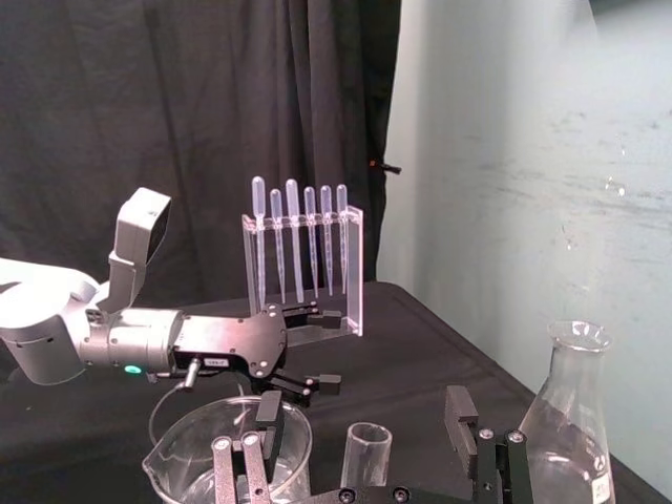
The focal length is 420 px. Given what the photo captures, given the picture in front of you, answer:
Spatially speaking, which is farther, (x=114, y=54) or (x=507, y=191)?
(x=114, y=54)

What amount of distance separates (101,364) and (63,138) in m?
1.008

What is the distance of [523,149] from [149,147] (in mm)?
941

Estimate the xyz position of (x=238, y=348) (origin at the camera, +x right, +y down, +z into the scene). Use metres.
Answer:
(-0.089, 0.079, 0.363)

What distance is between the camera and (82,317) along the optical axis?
353 millimetres

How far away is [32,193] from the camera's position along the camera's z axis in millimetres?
1138

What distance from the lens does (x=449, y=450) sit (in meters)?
0.404

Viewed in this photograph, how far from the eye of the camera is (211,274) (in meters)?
1.238

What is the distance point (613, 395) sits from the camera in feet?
2.242

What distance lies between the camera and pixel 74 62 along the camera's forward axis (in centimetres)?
105.2

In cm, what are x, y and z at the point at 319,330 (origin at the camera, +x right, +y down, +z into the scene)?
(-3.1, 10.8, 62.4)

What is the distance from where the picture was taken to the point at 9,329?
330 mm

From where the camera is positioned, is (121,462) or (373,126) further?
(373,126)

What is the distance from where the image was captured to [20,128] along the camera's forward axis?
1089 mm

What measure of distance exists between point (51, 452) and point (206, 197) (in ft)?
2.772

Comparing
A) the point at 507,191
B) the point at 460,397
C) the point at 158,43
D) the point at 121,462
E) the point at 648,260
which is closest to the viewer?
the point at 460,397

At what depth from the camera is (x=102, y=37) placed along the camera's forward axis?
1.040 m

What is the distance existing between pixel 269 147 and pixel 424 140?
0.457 m

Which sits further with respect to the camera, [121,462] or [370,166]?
[370,166]

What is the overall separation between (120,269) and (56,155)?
105.3cm

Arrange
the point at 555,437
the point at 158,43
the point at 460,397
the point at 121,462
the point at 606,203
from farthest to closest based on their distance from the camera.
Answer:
1. the point at 158,43
2. the point at 606,203
3. the point at 121,462
4. the point at 555,437
5. the point at 460,397

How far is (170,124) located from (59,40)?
0.324 metres

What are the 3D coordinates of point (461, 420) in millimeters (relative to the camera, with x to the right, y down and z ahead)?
(47, 63, 159)
